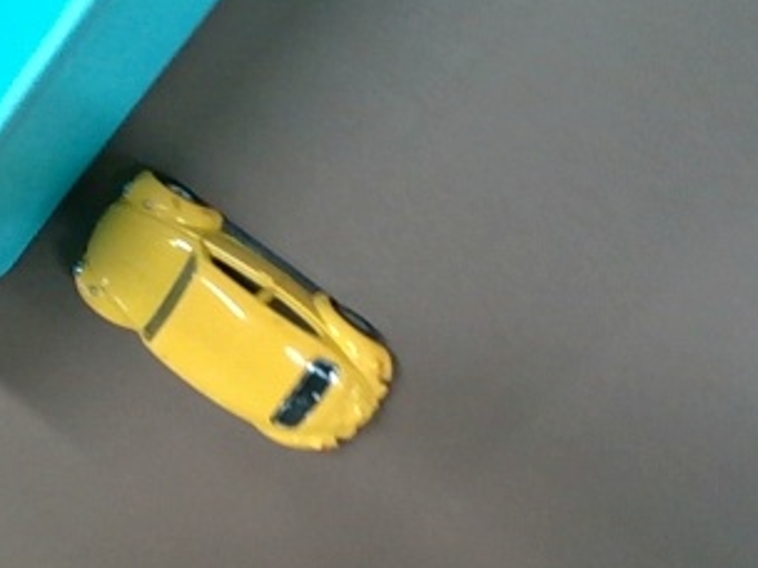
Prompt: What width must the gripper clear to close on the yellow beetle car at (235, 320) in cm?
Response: 4.8

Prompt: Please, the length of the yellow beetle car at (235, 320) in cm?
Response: 10.6

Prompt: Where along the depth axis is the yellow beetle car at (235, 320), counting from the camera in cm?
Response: 29.6

